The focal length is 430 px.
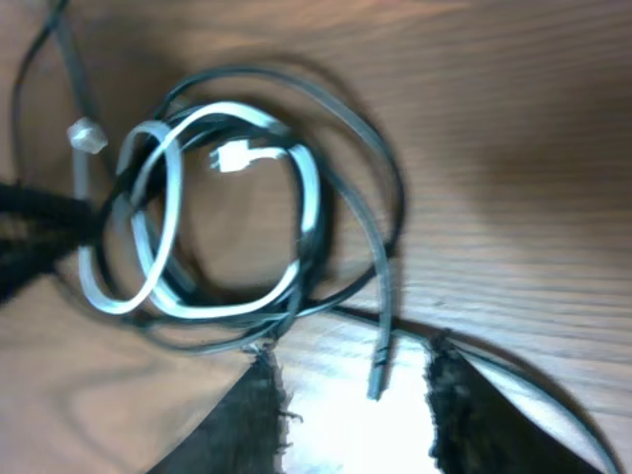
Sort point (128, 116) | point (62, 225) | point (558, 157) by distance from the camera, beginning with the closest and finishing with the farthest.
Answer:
point (558, 157)
point (62, 225)
point (128, 116)

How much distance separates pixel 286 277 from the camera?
0.677ft

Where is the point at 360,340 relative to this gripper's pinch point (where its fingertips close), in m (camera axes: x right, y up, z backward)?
(0.016, -0.014, -0.107)

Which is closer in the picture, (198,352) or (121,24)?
(198,352)

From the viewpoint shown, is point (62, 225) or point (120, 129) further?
point (120, 129)

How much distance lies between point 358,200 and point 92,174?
182 millimetres

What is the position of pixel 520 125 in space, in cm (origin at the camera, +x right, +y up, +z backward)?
(8.4, 4.6, -17.0)

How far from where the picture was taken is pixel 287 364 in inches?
8.62

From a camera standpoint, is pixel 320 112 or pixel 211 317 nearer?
pixel 320 112

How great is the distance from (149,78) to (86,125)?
5.7cm

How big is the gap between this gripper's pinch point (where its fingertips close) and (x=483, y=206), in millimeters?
116

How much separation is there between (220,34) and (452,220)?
16.1cm

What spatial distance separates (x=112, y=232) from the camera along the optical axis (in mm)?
273

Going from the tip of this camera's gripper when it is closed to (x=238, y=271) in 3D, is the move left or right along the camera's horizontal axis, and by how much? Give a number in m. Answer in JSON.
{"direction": "left", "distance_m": 0.046}

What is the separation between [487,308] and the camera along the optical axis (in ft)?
0.58

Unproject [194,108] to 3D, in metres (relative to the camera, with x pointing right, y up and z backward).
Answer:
(-0.065, 0.069, -0.233)

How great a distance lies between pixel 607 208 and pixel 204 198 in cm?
19.3

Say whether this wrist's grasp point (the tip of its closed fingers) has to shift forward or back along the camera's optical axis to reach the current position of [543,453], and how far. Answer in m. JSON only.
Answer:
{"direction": "back", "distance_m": 0.040}

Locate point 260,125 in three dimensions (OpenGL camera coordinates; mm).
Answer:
(-28, 55, -215)

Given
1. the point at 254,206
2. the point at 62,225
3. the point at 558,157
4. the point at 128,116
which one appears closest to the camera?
the point at 558,157

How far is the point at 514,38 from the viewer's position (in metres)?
0.17

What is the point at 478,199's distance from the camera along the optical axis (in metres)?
0.18

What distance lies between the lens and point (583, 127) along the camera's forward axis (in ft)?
0.53

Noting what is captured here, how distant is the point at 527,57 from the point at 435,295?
0.11 meters

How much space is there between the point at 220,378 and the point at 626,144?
220 mm

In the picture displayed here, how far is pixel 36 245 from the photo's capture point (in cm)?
18.5

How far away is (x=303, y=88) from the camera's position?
214 millimetres
